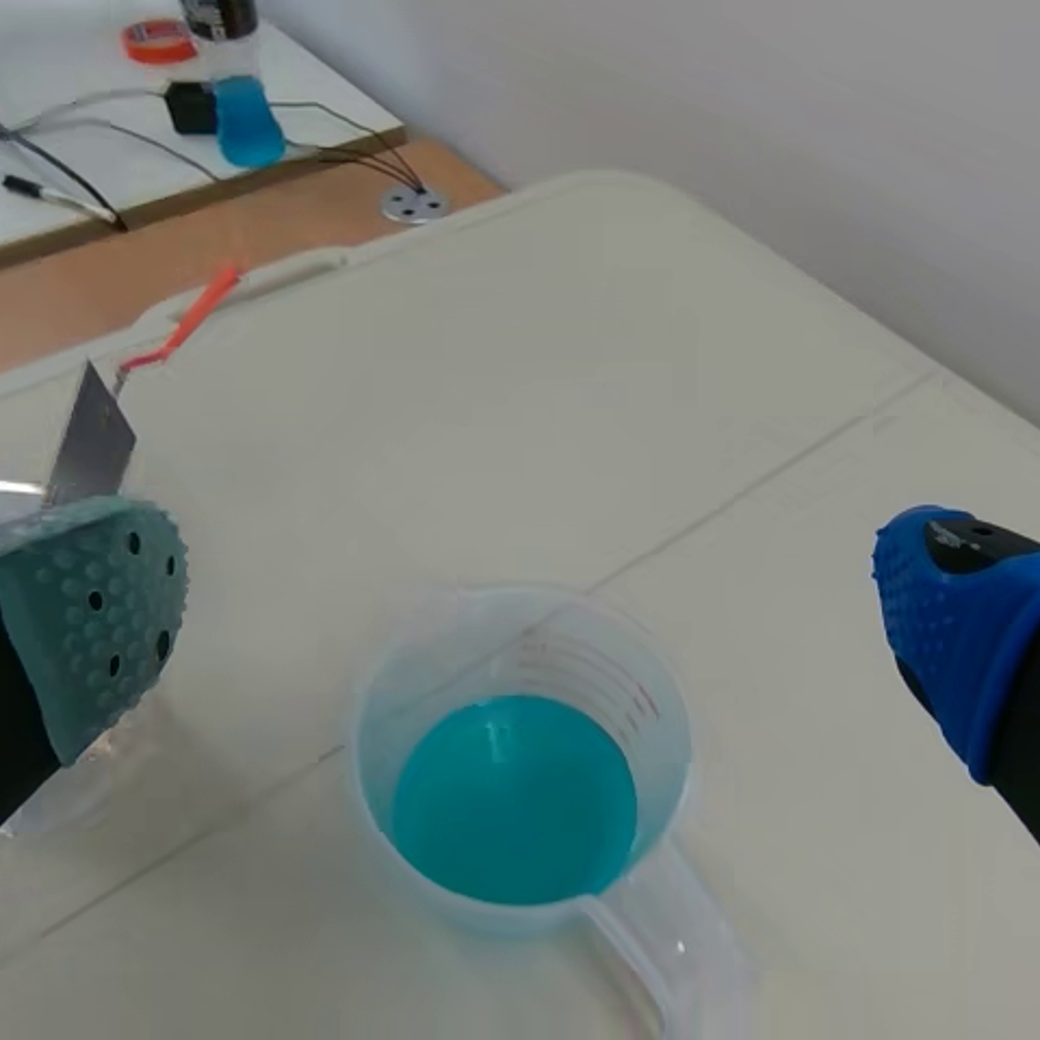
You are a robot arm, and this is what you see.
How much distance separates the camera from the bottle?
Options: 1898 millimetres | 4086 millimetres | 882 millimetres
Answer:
882 millimetres
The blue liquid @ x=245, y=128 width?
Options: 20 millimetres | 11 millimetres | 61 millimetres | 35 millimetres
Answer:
61 millimetres
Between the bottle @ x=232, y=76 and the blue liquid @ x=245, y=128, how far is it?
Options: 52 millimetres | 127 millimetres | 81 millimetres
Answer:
52 millimetres
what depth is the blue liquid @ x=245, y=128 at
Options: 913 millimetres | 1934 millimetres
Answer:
913 millimetres
